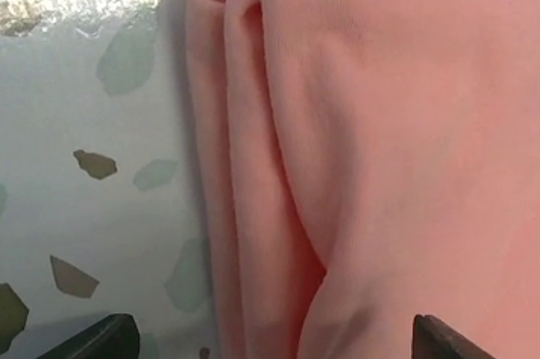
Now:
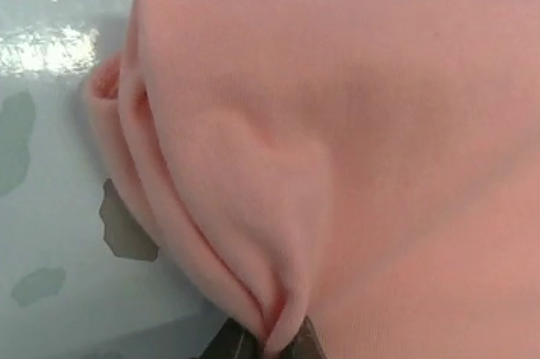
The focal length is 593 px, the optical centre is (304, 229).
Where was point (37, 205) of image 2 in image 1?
[158, 102]
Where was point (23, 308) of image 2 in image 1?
[142, 193]
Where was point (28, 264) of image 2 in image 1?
[148, 154]
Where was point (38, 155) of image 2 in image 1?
[161, 58]
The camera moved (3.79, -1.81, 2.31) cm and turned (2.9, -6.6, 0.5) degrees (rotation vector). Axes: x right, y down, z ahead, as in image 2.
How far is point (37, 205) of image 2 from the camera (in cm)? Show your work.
Match in image 1: (158, 102)
Lens distortion: small
Without the rotation = (158, 102) rotated by (-2.9, 6.6, -0.5) degrees = (229, 136)
Parallax in x = 229 - 37 = 192 px
Pixels from centre = 229 - 304 = -75 px
Depth = (focal length · move right - pixels from centre · move ahead) / parallax = (593 · 3.79 - (-75) · 2.31) / 192 = (2247.47 - (-173.25)) / 192 = 2420.72 / 192 = 12.6 cm
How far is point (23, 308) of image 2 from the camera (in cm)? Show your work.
Match in image 1: (142, 193)
Lens distortion: small
Without the rotation = (142, 193) rotated by (-2.9, 6.6, -0.5) degrees = (214, 225)
Parallax in x = 214 - 23 = 191 px
Pixels from centre = 214 - 304 = -90 px
Depth = (focal length · move right - pixels from centre · move ahead) / parallax = (593 · 3.79 - (-90) · 2.31) / 191 = (2247.47 - (-207.9)) / 191 = 2455.37 / 191 = 12.9 cm
